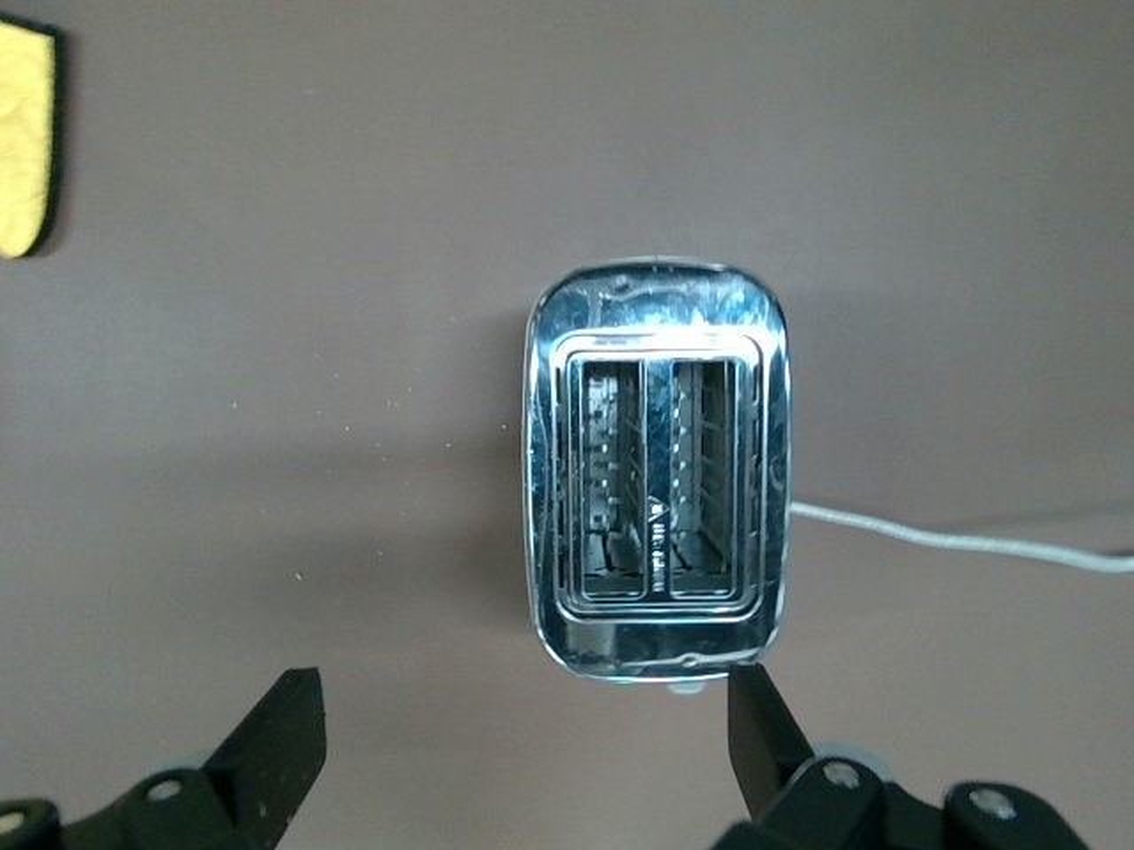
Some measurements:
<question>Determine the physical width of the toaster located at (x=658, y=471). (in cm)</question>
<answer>15.3 centimeters</answer>
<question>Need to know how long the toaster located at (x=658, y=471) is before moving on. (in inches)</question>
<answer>9.6 inches</answer>
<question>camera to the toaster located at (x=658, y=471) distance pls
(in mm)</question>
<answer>396 millimeters</answer>
